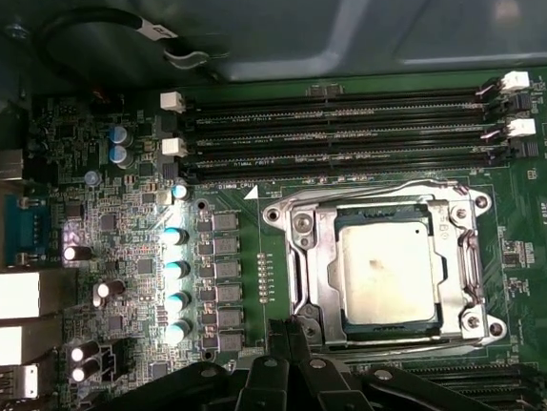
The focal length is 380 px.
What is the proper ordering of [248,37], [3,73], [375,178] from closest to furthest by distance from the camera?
1. [3,73]
2. [248,37]
3. [375,178]

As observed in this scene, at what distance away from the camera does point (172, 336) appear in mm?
157

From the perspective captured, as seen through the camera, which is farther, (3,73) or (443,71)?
(443,71)

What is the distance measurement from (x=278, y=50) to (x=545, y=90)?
0.416 ft

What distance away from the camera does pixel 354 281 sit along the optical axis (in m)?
0.161

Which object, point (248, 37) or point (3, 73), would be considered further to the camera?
point (248, 37)

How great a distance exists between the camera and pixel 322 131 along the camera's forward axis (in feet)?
0.566

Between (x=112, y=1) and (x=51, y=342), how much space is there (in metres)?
0.135

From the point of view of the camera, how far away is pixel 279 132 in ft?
0.565

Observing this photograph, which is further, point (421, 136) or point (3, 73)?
point (421, 136)

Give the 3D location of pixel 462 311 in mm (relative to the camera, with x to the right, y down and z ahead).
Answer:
(80, 45, 161)

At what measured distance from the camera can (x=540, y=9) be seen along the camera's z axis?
0.137 metres

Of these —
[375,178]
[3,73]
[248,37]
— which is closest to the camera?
[3,73]

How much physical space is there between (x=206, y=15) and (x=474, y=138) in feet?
0.415

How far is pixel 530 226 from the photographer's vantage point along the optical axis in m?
0.171

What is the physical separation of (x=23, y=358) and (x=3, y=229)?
5.4 centimetres

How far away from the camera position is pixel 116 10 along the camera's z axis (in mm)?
122

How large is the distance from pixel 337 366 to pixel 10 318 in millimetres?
122

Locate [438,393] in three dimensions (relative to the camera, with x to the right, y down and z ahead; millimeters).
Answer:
(43, 48, 97)

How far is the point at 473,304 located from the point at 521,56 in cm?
11.4

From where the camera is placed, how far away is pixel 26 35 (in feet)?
0.411

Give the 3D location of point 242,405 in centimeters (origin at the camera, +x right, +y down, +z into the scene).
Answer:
(-0.7, 4.5, 8.4)

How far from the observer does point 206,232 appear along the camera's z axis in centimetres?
16.8
